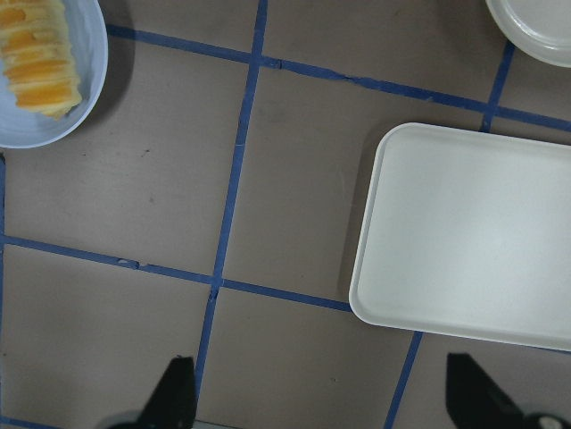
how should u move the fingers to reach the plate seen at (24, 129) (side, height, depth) 28.0 cm left, 11.5 cm up, 27.3 cm forward
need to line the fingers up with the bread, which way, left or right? Left
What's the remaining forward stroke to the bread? 22.6 cm
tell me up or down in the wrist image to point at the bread Up
